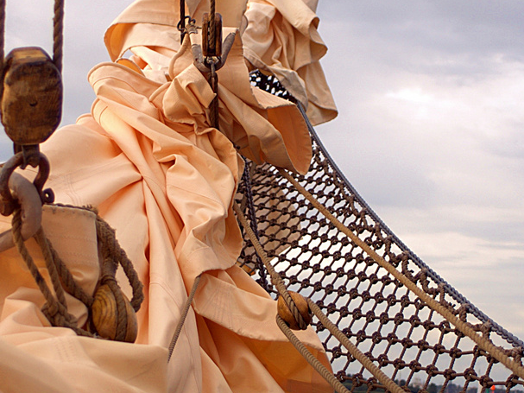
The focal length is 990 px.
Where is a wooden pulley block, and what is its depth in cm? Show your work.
Location: (30, 96)
Endpoints: (30, 144), (31, 45)
Size in the image = sqrt((31 - 30)^2 + (144 - 45)^2) = 99 px
Real size: about 16.0 cm
Depth = focal length * real size / size in the image = 990 * 16.0 / 99 = 160.0 cm
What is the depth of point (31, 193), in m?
1.641
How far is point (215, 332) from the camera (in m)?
2.249
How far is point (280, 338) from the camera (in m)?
2.208
